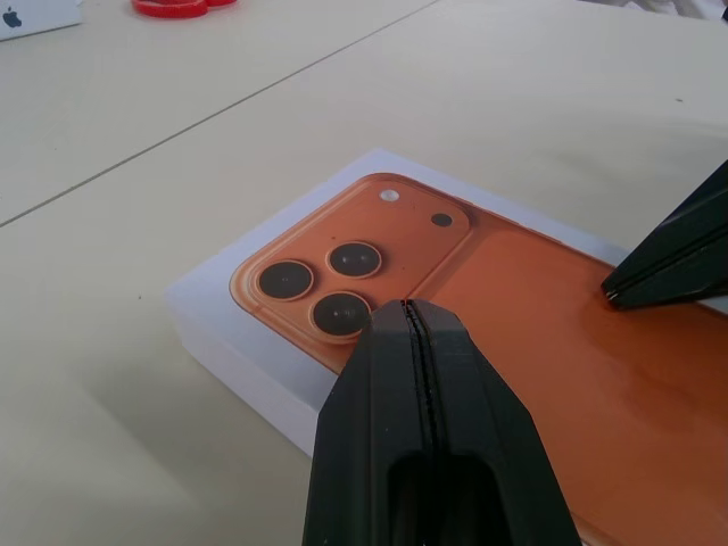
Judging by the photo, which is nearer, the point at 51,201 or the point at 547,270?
the point at 547,270

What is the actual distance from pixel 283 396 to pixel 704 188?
0.11 meters

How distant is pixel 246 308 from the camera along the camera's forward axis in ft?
0.36

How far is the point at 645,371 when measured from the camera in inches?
4.06

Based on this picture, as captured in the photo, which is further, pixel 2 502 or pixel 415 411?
pixel 2 502

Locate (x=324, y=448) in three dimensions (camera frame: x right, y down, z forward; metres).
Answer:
(-0.005, 0.025, 0.063)

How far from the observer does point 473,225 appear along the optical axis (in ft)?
0.46

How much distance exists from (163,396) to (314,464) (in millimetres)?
75

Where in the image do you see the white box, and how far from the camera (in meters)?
[245,370], 0.107 meters

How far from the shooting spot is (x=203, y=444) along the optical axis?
0.11m

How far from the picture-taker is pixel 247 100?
0.24m

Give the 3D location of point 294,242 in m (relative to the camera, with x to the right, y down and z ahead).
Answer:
(-0.020, -0.008, 0.130)

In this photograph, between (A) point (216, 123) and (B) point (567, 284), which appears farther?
(A) point (216, 123)

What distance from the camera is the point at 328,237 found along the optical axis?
13.2cm

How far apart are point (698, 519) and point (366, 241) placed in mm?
96

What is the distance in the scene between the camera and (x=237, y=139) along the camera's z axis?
8.49 inches

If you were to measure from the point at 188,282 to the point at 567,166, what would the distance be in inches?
6.89

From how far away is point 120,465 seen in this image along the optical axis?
0.348 ft
